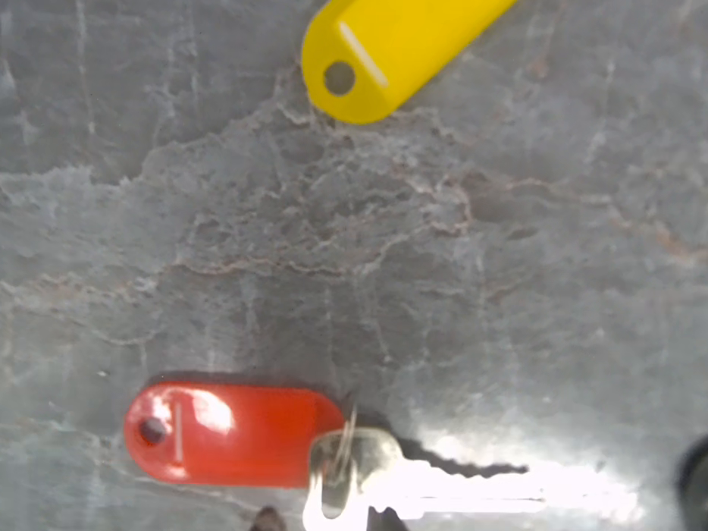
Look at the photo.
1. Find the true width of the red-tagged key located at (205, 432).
Around 0.022 meters.
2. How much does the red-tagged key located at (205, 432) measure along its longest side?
Around 0.042 meters.
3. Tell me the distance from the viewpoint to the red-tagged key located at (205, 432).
Around 0.111 meters.
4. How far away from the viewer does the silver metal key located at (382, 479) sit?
Around 0.112 meters.
